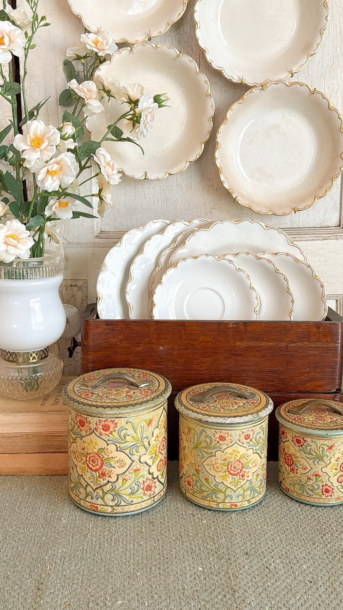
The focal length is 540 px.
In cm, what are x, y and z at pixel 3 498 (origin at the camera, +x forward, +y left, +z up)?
(91, 28, -32)

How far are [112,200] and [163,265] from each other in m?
0.22

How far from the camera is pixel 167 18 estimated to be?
109 centimetres

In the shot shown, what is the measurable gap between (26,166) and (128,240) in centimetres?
29

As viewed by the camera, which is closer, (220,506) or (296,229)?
(220,506)

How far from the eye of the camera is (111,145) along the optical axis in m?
1.14

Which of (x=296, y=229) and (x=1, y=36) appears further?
(x=296, y=229)

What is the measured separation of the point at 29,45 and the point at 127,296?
19.1 inches

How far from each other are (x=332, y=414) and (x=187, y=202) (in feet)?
1.80

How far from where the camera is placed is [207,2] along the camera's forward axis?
110 centimetres

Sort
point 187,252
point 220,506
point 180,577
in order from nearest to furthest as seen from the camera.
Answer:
point 180,577
point 220,506
point 187,252

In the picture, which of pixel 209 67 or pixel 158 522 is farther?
pixel 209 67

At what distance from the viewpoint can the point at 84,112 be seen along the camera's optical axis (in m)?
1.14

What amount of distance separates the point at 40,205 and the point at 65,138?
13cm

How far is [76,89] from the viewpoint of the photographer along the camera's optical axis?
3.14 feet

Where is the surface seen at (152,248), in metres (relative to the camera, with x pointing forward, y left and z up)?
(1.08, 0.04, 0.11)

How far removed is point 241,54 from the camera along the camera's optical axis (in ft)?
3.69

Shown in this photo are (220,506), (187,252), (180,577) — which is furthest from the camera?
(187,252)

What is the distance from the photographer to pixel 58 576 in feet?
2.39

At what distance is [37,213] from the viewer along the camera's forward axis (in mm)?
977

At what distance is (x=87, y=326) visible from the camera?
0.98m

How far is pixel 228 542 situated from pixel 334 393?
35 centimetres

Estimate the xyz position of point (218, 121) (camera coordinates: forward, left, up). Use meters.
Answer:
(1.17, -0.10, 0.40)
